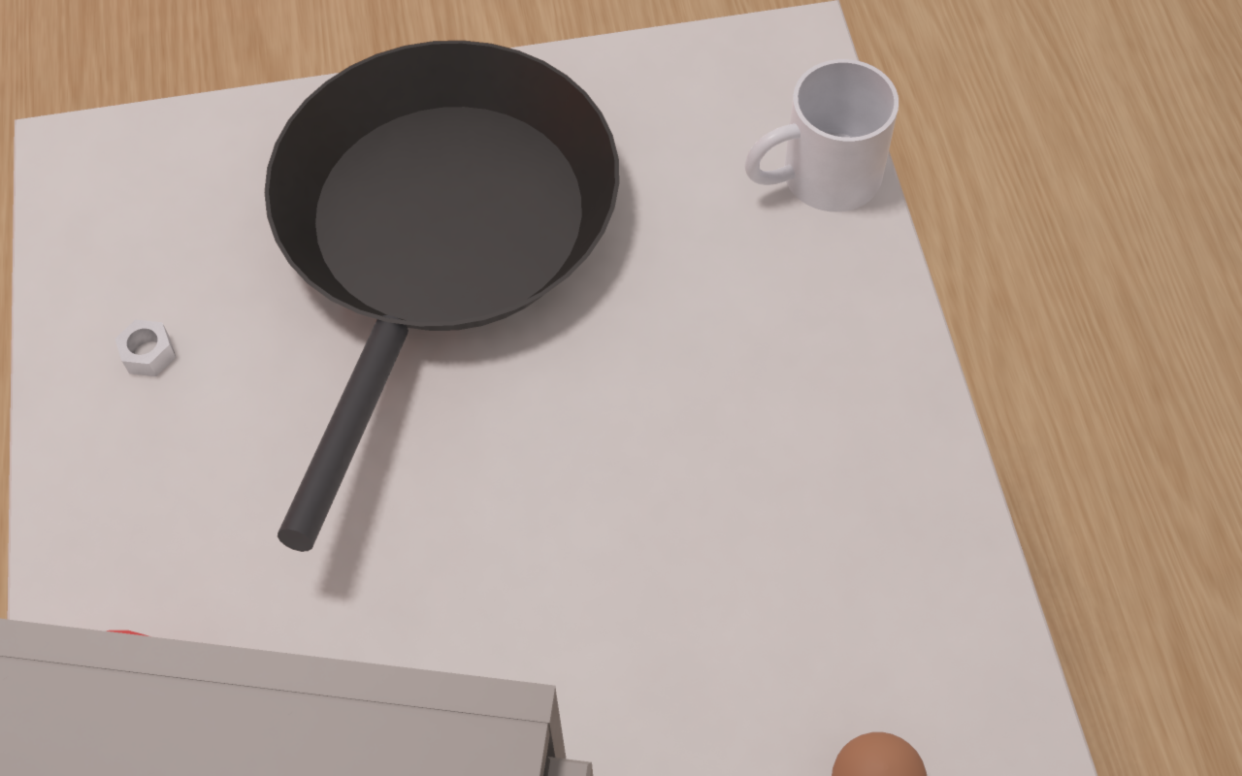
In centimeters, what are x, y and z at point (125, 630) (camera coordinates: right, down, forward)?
(-28.1, 13.8, 88.1)

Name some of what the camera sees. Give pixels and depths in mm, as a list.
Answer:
- mug (823, 156): 1036 mm

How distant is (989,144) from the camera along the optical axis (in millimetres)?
2258

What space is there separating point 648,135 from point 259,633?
44.7cm

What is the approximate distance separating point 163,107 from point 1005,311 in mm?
1307

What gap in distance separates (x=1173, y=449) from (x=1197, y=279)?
274mm

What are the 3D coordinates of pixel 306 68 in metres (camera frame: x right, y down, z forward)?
(-0.475, -0.483, 2.344)

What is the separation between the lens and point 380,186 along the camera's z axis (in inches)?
43.15

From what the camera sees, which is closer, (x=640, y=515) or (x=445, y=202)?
(x=640, y=515)

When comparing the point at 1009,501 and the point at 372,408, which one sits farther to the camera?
the point at 1009,501

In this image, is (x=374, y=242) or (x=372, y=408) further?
(x=374, y=242)

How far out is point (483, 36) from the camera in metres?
2.371

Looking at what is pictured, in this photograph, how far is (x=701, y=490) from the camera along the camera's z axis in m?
0.981

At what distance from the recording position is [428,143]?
111.4 cm

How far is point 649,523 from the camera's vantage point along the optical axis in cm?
97.1

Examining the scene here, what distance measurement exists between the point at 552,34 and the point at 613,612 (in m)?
1.584

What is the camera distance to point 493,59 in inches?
43.65

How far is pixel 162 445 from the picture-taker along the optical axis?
1.002 metres
